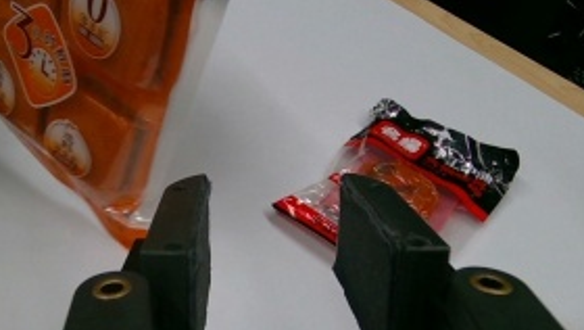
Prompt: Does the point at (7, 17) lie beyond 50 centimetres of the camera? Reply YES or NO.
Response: NO

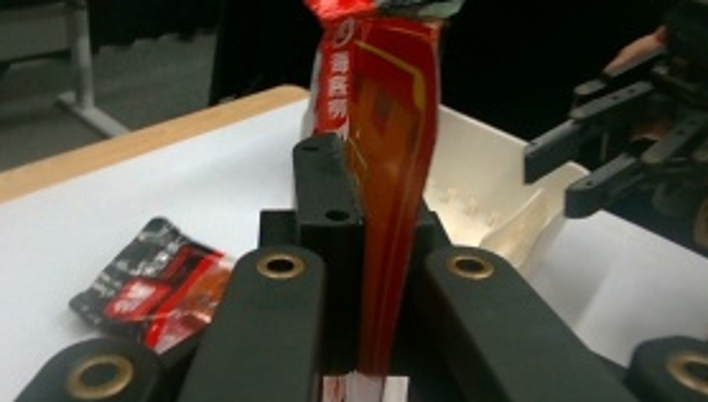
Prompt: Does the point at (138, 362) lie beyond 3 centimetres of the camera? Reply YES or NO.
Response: YES

